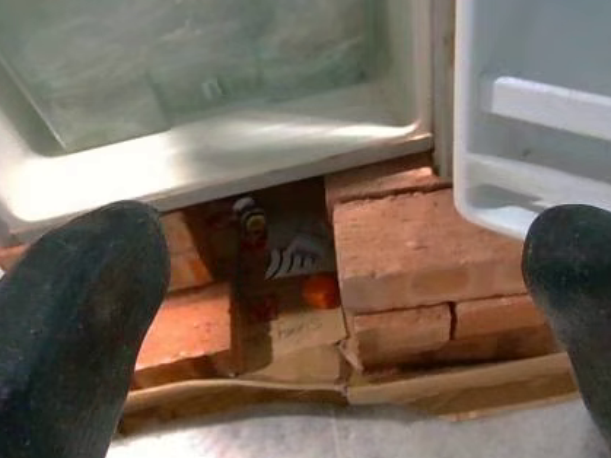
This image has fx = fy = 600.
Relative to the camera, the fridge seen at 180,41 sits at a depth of fifty-four centimetres.
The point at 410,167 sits fifty-eight centimetres from the camera.
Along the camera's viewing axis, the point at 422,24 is forty-six centimetres out.
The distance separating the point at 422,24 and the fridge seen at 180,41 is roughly twenty-two centimetres.
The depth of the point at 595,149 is thirty-four centimetres.
